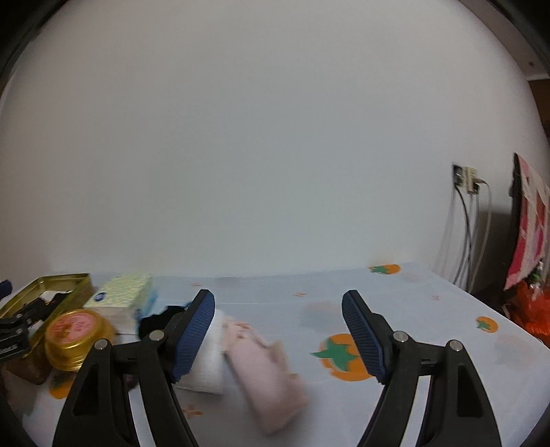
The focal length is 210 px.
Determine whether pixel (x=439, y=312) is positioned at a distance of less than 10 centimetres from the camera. No.
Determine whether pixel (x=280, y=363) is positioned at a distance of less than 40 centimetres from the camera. Yes.
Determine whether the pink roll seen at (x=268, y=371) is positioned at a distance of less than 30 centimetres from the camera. Yes.
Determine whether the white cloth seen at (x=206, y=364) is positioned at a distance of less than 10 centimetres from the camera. No.
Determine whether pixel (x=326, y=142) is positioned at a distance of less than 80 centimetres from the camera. Yes.
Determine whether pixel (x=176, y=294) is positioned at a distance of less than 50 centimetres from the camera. Yes.
